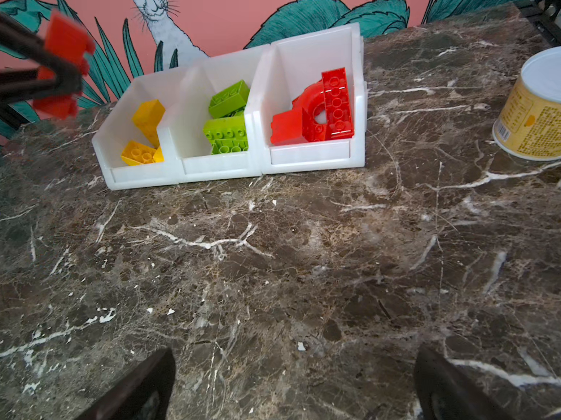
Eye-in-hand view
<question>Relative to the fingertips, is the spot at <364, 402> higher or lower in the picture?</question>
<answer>Lower</answer>
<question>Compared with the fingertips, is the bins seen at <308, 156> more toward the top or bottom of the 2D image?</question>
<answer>Top</answer>
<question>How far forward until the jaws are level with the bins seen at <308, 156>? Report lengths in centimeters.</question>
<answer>Around 21.5 cm</answer>
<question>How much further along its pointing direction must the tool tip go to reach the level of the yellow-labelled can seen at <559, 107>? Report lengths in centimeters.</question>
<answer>Around 16.2 cm</answer>
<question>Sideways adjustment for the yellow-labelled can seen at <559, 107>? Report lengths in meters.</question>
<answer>Right by 0.224 m</answer>
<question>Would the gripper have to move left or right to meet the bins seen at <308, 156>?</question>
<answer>Right</answer>
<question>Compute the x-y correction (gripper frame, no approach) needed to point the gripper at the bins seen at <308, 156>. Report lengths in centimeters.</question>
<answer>Right by 1.6 cm; up by 2.6 cm</answer>
